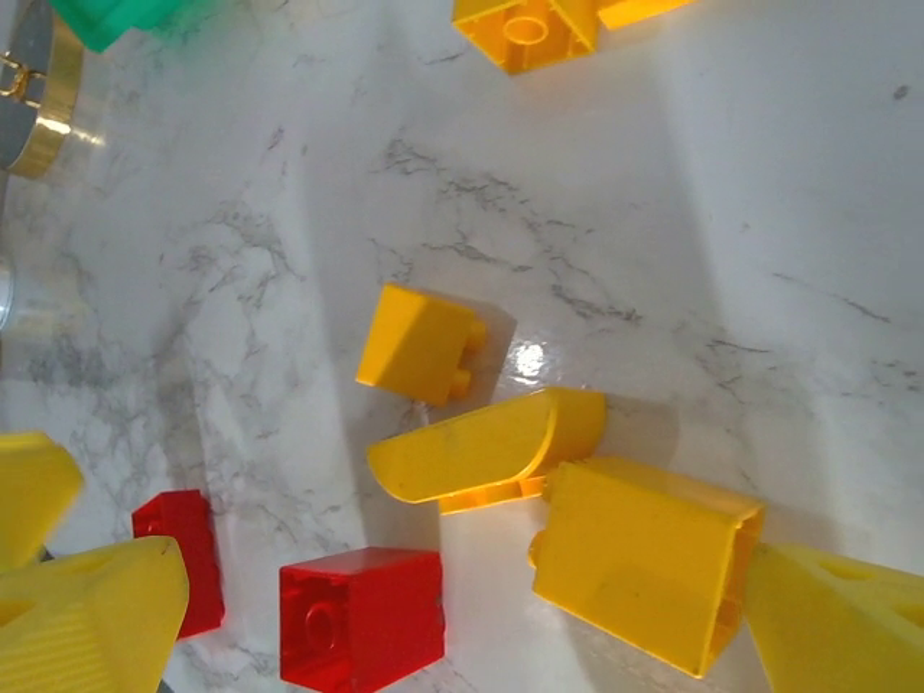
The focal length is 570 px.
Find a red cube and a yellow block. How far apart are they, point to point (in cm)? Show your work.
Red cube: pixel (361, 618), depth: about 15.2 cm
Yellow block: pixel (643, 578), depth: about 11.5 cm
Gap across the image: about 6.9 cm
Depth gap = 15.2 - 11.5 = 3.7 cm
Total distance = sqrt(gap across the image^2 + depth gap^2) = sqrt(6.9^2 + 3.7^2) = 7.8 cm
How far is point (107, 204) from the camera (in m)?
0.394
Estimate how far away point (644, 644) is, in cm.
11.3
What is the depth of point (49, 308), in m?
0.443
